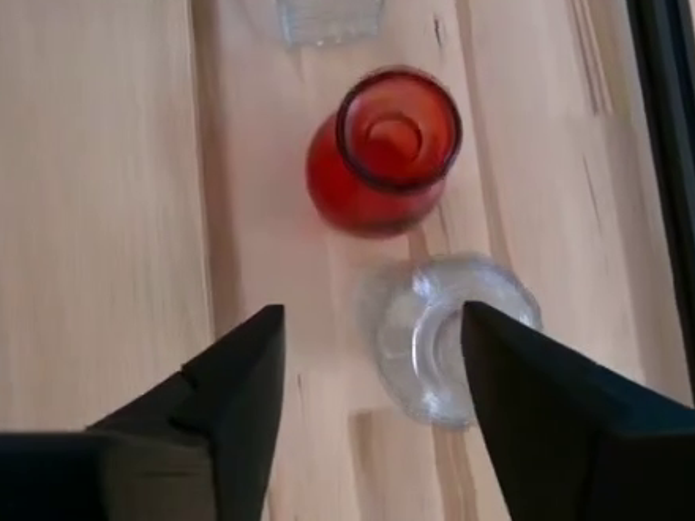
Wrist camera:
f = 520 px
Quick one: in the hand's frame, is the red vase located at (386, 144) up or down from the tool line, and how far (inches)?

0.9 inches up

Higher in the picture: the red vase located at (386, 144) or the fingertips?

the red vase located at (386, 144)

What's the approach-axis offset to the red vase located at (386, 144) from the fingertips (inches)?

about 3.2 inches

